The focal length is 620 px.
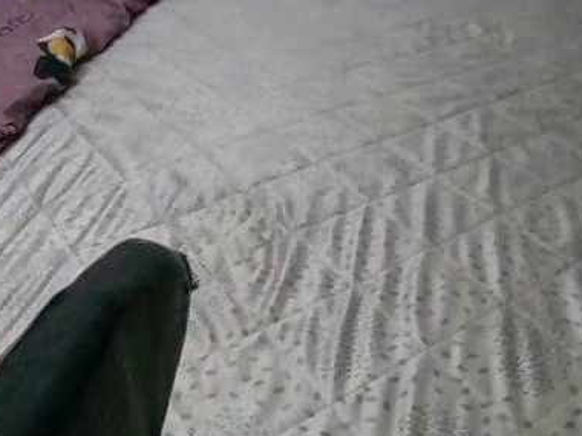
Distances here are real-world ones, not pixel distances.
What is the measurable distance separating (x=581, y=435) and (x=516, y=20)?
86.3cm

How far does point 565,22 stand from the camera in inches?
43.18

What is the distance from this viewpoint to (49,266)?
2.037 ft

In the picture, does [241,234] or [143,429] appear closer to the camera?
[143,429]

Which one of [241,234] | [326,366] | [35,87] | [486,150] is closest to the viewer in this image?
[326,366]

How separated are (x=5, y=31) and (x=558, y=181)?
85.1 cm

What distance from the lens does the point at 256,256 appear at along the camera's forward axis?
61.9 cm

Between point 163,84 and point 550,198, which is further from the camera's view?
point 163,84

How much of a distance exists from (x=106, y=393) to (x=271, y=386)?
0.438 meters

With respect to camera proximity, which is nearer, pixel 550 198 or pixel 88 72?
pixel 550 198

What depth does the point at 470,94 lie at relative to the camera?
88.3cm

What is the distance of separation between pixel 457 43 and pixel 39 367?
104.9 centimetres

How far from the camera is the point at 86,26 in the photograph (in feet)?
3.371

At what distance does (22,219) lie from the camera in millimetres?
684

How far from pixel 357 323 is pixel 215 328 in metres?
0.123

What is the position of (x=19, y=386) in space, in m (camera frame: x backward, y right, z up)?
(-0.063, -0.026, -0.016)

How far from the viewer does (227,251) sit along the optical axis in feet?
2.059

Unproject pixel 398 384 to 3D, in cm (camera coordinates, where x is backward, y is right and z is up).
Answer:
(-49.0, 8.6, -13.3)

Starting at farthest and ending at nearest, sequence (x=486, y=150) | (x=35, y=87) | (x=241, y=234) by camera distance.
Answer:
(x=35, y=87)
(x=486, y=150)
(x=241, y=234)

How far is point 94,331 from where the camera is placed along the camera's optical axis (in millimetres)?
72

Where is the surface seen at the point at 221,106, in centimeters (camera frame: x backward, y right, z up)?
(-87.0, -9.4, 15.2)

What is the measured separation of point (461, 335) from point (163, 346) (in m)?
0.472

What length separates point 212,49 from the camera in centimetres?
102.3
